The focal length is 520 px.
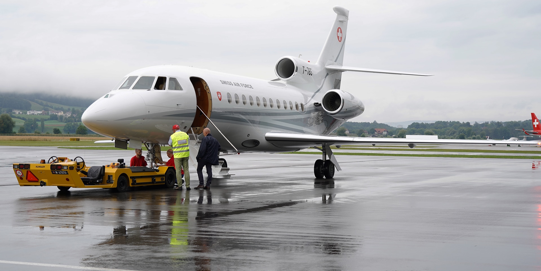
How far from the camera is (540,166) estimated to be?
28453 mm

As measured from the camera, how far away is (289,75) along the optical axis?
2333 cm

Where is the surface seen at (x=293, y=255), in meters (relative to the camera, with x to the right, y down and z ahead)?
(0.28, 1.47, 6.32)

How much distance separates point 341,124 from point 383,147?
4893 centimetres

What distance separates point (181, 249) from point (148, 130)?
880 cm

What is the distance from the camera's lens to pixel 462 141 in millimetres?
17500

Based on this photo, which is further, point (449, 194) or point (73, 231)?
point (449, 194)

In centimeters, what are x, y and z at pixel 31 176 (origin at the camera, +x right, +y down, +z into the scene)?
(-617, 105, 1333)

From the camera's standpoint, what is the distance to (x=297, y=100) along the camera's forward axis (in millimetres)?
22188

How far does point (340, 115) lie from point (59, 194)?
12708mm

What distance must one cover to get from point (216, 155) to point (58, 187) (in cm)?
433

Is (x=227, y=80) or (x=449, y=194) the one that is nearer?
(x=449, y=194)

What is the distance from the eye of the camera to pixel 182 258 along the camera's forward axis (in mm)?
6113

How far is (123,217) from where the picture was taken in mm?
9289

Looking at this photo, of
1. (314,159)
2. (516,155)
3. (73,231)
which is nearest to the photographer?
(73,231)

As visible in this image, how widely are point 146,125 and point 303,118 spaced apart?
9.26m

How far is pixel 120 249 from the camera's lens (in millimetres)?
6512

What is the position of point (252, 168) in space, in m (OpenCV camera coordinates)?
(-0.88, 1.67, 25.75)

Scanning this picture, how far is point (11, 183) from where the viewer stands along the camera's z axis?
54.1 feet

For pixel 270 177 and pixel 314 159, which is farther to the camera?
pixel 314 159

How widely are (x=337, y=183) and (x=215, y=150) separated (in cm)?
496

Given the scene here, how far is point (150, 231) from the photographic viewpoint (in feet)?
25.8

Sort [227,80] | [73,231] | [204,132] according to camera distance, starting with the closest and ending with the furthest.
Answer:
[73,231], [204,132], [227,80]
